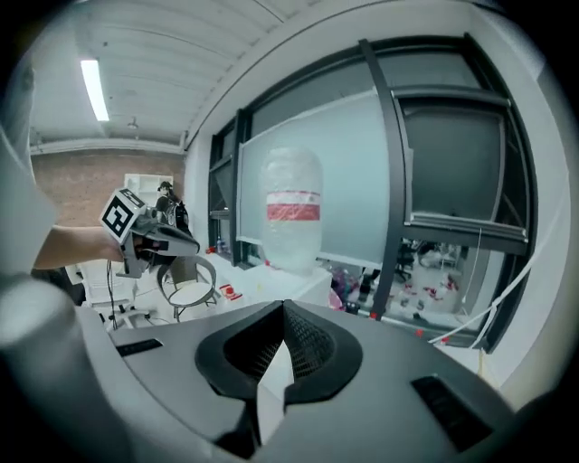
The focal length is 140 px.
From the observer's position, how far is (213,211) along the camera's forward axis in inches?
83.09

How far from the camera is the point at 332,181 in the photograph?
0.94 m

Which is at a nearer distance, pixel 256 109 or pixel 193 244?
pixel 193 244

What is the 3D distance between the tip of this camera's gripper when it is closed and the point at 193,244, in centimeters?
21.9

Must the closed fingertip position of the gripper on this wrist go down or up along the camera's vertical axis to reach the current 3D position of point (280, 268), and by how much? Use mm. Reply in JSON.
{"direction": "down", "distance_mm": 96}

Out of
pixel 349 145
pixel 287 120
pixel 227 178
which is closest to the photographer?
pixel 349 145

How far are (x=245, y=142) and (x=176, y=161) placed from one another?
2.21m

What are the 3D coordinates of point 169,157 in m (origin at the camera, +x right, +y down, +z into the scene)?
(-2.673, -1.655, 2.273)

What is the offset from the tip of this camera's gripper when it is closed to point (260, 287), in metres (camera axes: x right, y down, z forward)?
(-0.102, 0.158, 0.386)

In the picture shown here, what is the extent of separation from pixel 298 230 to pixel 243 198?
1392 millimetres

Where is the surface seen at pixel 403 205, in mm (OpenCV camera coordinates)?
(612, -138, 605)

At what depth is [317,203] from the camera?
1.598 ft

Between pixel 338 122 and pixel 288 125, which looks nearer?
pixel 338 122

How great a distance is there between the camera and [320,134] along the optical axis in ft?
3.10

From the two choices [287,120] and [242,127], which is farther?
[242,127]

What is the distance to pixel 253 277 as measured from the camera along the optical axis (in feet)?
1.77

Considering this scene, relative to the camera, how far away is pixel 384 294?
668 millimetres

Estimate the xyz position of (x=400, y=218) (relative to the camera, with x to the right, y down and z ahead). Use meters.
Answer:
(0.602, -0.071, 0.621)

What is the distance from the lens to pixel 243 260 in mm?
1835

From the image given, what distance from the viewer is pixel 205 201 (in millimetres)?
2179

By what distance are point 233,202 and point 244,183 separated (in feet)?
0.92

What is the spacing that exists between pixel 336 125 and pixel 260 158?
87.4 centimetres

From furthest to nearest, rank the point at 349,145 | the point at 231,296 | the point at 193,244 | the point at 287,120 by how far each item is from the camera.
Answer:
1. the point at 287,120
2. the point at 231,296
3. the point at 349,145
4. the point at 193,244

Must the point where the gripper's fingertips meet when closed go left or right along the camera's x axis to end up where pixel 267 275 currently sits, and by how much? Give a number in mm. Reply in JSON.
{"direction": "left", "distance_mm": 80}

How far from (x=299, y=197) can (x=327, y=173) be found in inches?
25.42

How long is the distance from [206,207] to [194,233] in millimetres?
509

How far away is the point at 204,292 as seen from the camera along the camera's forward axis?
3.494ft
